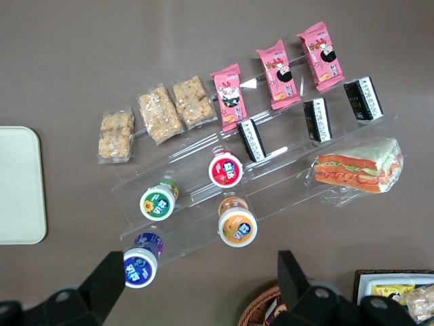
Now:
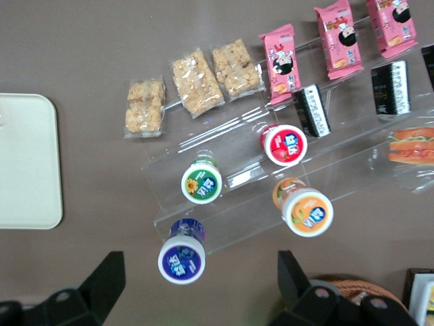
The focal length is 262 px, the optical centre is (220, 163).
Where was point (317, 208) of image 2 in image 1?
[244, 224]
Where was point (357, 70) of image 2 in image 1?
[295, 101]
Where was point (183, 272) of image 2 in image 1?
[138, 278]
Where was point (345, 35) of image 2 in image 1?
[282, 73]
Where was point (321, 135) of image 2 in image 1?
[257, 160]
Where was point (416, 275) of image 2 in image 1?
[361, 276]
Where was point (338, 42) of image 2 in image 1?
[277, 79]
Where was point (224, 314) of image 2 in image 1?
[194, 316]
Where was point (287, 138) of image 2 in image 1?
[225, 165]
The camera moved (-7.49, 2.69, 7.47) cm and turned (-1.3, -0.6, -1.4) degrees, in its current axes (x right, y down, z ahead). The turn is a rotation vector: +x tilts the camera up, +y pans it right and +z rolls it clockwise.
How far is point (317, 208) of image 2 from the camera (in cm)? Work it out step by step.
Match in image 1: (244, 224)
Lens distortion: small
Without the rotation = (244, 224) rotated by (1.3, 0.6, 1.4) degrees = (245, 218)
Parallax in x = 245 − 317 = -72 px
Pixels from centre = 245 − 220 = 25 px
Depth = (focal length × move right − pixels from centre × move ahead) / parallax = (262 × (-7.49) − 25 × 7.47) / (-72) = (-1962.38 − 186.75) / (-72) = -2149.13 / (-72) = 29.8 cm
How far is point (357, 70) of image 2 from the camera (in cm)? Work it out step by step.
Match in image 1: (295, 101)
Lens distortion: small
Without the rotation = (295, 101) rotated by (1.3, 0.6, 1.4) degrees = (300, 96)
Parallax in x = 300 − 357 = -57 px
Pixels from centre = 300 − 220 = 80 px
Depth = (focal length × move right − pixels from centre × move ahead) / parallax = (262 × (-7.49) − 80 × 7.47) / (-57) = (-1962.38 − 597.6) / (-57) = -2559.98 / (-57) = 44.9 cm
